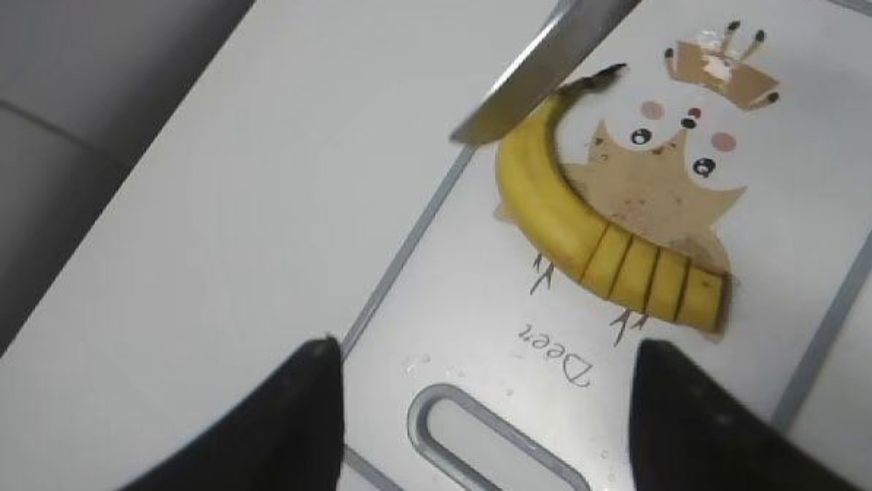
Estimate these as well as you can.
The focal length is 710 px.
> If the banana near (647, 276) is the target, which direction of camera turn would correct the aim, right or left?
Right.
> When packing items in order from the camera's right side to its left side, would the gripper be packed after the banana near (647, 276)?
Yes.
